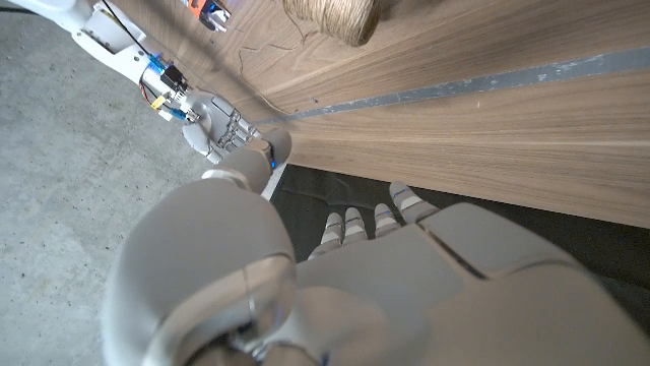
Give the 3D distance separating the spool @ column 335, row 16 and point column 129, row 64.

17.0 in.

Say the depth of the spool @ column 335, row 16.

7.8 in.

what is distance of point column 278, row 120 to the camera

25.5 in.

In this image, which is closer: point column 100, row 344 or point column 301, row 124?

Point column 301, row 124.

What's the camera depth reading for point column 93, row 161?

28.9 in.

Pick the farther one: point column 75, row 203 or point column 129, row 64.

Point column 75, row 203.

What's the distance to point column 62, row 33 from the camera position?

26.0 in.

